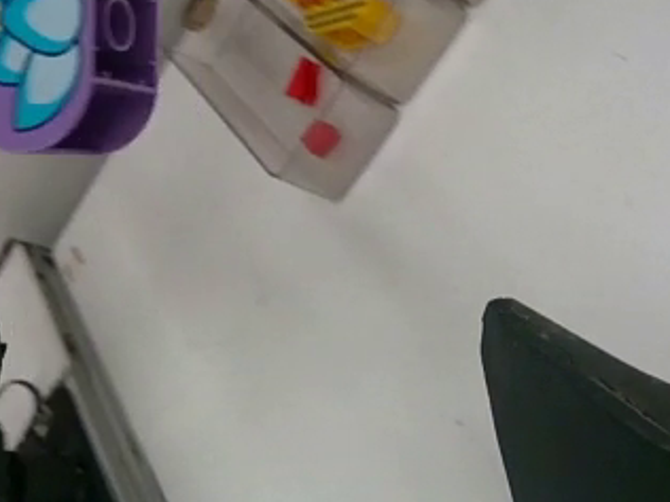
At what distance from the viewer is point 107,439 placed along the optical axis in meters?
0.665

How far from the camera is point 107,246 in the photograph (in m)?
0.758

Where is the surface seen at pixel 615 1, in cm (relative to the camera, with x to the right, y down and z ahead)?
(15.3, -13.7, 46.4)

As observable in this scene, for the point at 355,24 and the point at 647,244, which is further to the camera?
the point at 355,24

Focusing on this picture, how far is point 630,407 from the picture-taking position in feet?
0.315

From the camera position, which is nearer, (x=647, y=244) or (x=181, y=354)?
(x=647, y=244)

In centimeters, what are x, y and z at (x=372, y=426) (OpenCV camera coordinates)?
(2.1, 10.4, 50.7)

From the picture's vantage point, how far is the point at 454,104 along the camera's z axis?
523 millimetres

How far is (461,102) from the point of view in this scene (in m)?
0.521

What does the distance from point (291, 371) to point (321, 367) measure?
27mm

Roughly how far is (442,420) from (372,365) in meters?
0.062

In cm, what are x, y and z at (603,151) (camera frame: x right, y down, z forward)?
(14.0, -5.3, 44.8)

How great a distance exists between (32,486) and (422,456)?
32.0 centimetres

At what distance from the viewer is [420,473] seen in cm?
47.6

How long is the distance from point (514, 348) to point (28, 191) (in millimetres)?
812

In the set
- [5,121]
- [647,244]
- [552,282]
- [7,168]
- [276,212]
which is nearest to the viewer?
[5,121]

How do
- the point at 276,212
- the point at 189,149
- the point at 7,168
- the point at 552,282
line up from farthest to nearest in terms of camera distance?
the point at 7,168, the point at 189,149, the point at 276,212, the point at 552,282

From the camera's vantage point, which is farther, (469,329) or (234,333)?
(234,333)

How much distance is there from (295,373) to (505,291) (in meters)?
0.162

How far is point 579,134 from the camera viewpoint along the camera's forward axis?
46.0cm

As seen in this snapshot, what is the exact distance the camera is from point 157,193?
0.722m

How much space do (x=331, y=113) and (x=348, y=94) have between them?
0.017 m

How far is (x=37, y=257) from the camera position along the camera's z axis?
2.777ft
